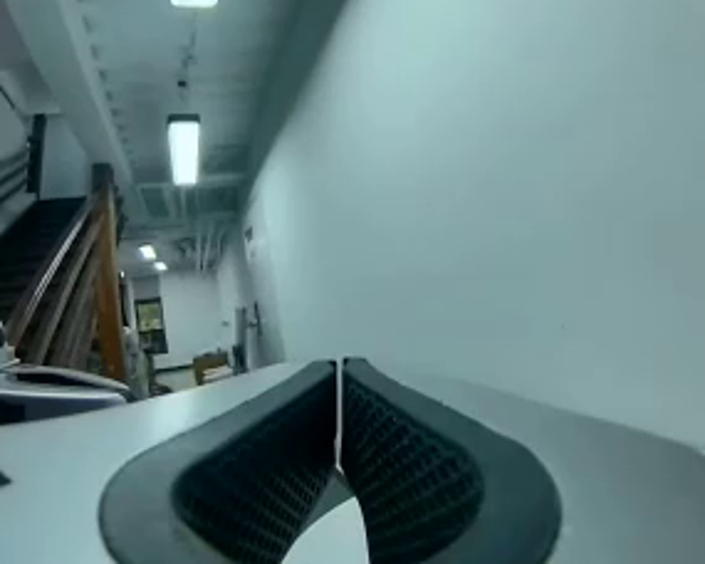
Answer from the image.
distance from camera to the spot at (293, 87): 187.3 cm
distance from camera to the spot at (545, 401): 76.5 cm
distance from camera to the spot at (186, 144): 230.4 cm
distance from camera to the spot at (453, 481): 7.5 cm
distance from camera to the spot at (463, 8): 69.2 cm
distance from camera to the spot at (431, 483): 8.2 cm
depth to the spot at (337, 162): 151.1 cm
